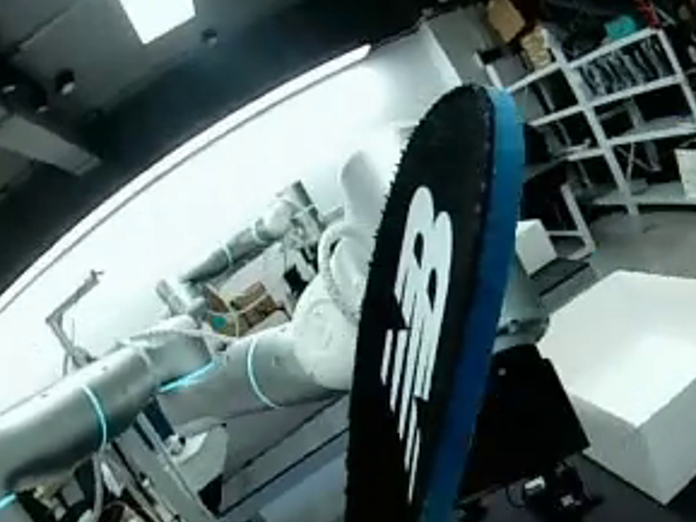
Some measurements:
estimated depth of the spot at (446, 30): 4.87m.
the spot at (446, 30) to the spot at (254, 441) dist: 4.65m.
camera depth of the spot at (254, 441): 1.59m.
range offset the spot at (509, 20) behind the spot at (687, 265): 1.76m.
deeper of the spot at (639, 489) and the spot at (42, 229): The spot at (42, 229).
